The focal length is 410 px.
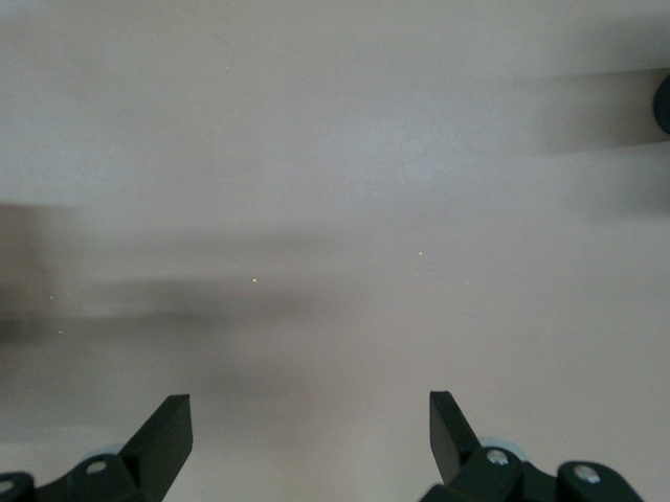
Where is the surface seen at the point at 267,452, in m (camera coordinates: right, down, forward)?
(-0.112, 0.319, 0.644)

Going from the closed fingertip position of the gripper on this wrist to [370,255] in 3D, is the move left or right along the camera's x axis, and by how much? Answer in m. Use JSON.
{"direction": "right", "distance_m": 0.058}

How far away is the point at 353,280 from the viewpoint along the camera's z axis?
0.597 metres

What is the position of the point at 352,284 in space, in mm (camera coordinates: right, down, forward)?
(21, 48, 597)

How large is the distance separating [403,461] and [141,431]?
0.606 meters

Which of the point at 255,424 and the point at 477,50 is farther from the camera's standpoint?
the point at 255,424

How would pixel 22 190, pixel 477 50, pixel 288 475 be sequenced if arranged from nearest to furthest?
pixel 477 50, pixel 22 190, pixel 288 475

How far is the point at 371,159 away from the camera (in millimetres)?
569

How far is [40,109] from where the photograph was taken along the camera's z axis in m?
0.564

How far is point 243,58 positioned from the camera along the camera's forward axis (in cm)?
55.0

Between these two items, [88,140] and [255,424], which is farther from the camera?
[255,424]

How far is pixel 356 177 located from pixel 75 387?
0.545m

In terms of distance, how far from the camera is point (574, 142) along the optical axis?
56.0 centimetres

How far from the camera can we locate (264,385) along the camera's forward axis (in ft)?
2.051

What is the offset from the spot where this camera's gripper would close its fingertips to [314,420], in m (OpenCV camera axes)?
(-0.025, 0.205, 0.470)

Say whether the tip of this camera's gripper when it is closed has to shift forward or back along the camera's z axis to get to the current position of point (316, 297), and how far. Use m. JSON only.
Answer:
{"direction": "forward", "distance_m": 0.437}

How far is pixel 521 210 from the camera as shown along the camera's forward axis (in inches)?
22.67

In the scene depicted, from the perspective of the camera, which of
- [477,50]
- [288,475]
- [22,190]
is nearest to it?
[477,50]

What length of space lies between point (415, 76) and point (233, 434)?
23.66 inches

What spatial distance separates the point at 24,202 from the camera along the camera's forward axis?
1.921ft

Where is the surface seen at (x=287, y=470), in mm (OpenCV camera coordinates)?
(-81, 351, 648)

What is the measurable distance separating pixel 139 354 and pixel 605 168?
73.7 cm

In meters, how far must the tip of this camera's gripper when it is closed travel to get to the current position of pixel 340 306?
0.440

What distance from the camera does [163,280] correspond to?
0.602m

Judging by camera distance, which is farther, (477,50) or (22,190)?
(22,190)

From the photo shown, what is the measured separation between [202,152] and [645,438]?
0.802 m

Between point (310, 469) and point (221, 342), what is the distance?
0.252m
